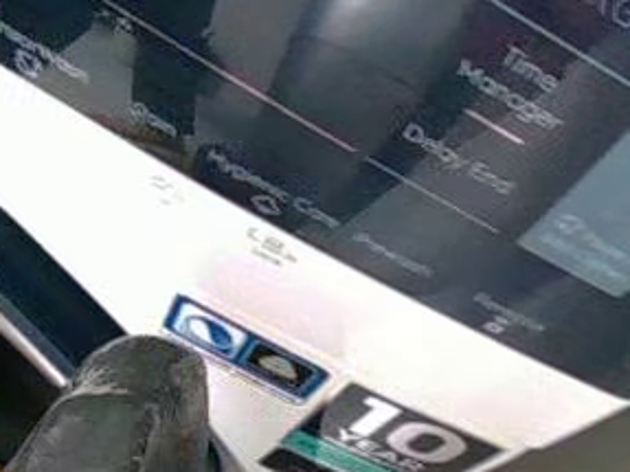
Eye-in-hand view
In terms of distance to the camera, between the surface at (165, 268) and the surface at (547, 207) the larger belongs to the surface at (165, 268).
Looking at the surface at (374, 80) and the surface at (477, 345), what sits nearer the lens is the surface at (374, 80).
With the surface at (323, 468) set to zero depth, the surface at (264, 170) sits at -4.3 inches.
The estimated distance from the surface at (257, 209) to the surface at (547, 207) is 2.4 inches.
